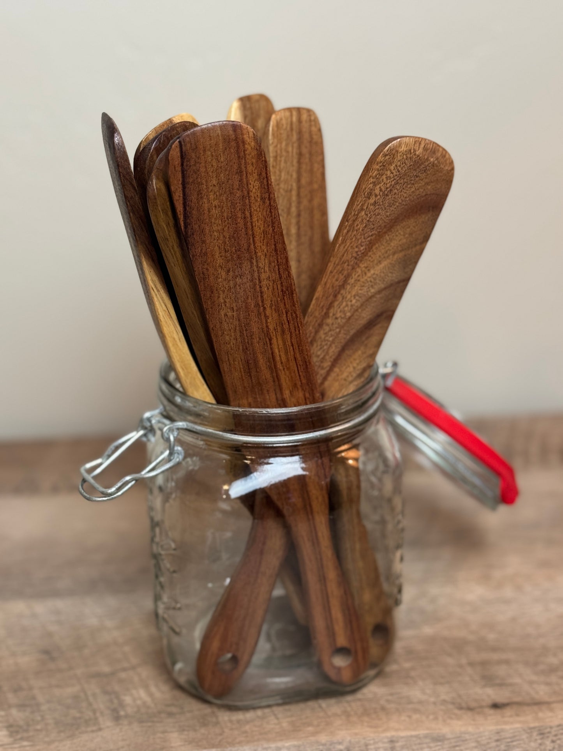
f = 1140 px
Find the depth of the red rubber gasket seen at x=458, y=435.
Answer:
0.60 m
Find the depth of the metal clamp seen at x=122, y=447.
Answer:
0.53 m
Find the depth of the wooden spatula seen at x=262, y=347.
Answer:
0.49 m
Find the depth of the clear glass mason jar seen at x=277, y=545.
Answer:
0.52 m
Find the depth of the jar mouth seen at x=271, y=417.
Answer:
0.51 m
